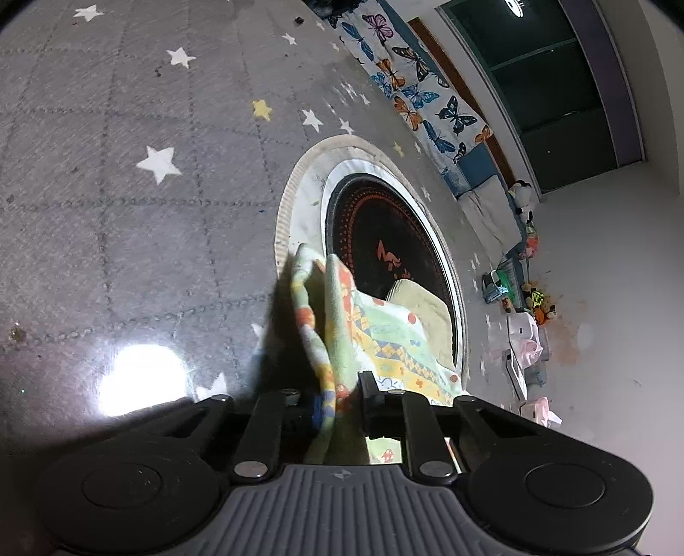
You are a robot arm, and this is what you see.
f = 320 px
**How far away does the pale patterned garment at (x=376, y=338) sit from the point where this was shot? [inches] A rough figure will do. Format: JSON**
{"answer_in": 8}

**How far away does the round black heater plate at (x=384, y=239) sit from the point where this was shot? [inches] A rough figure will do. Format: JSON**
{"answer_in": 12}

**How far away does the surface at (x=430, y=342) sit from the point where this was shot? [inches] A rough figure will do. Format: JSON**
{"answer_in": 11}

